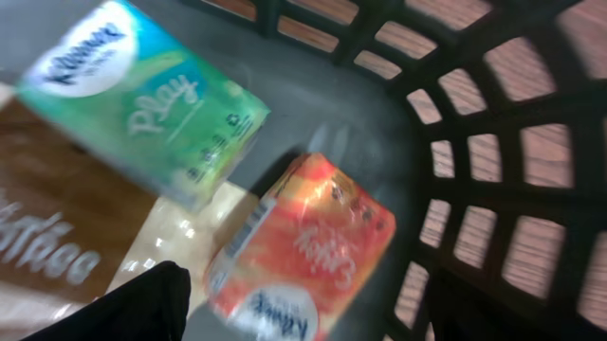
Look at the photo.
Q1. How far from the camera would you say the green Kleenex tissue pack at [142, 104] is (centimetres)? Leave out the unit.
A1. 11.2

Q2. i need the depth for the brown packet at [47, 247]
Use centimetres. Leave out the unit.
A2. 11.3

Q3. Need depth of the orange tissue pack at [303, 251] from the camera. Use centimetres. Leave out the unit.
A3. 12.5

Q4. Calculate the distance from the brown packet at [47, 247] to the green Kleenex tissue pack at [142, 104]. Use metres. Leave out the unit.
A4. 0.064

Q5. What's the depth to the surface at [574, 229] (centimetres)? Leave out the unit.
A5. 8.3

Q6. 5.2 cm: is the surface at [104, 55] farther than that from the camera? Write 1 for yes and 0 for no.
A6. 1

